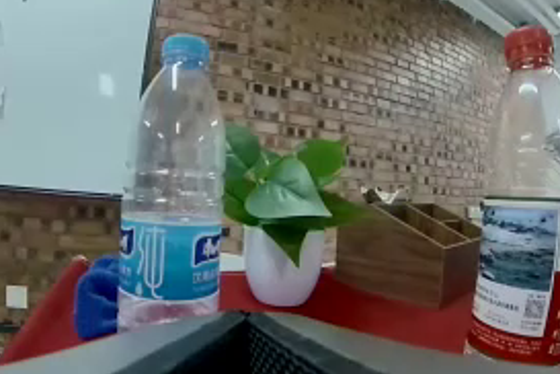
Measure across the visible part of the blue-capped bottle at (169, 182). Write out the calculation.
Real size ≈ 5.4 cm
Opposite edges: (131, 180), (221, 185)
Size in pixels = √((221 − 131)² + (185 − 180)²) = 90 px
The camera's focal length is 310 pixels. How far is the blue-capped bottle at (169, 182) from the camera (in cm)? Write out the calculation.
Depth = focal length × real size ÷ size in pixels = 310 × 5.4 ÷ 90 = 18.6 cm
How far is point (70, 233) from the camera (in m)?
1.150
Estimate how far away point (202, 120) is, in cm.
19.0
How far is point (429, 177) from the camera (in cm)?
186.2
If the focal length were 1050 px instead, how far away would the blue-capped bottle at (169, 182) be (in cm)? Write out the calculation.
Depth = focal length × real size ÷ size in pixels = 1050 × 5.4 ÷ 90 = 63.0 cm
